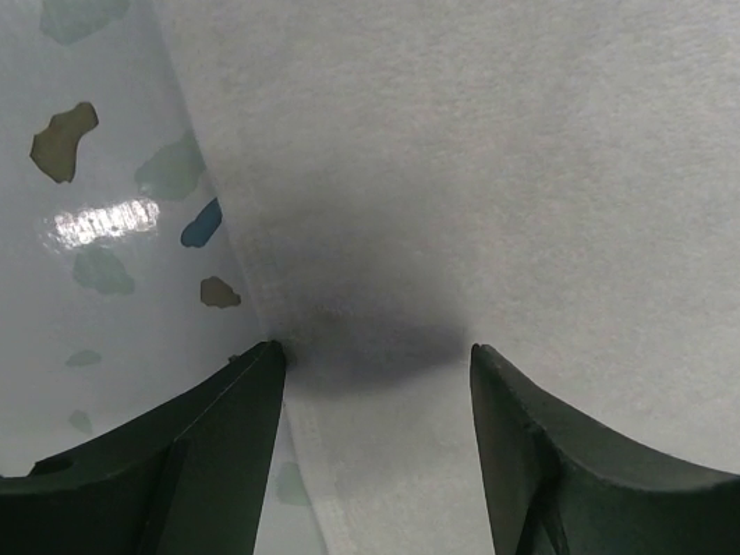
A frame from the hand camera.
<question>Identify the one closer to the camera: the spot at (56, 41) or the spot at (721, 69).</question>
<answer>spot at (56, 41)</answer>
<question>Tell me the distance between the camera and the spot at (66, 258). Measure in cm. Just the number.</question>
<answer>13.3</answer>
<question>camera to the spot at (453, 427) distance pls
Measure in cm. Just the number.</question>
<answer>18.1</answer>
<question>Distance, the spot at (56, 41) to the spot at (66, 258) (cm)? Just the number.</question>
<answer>4.9</answer>
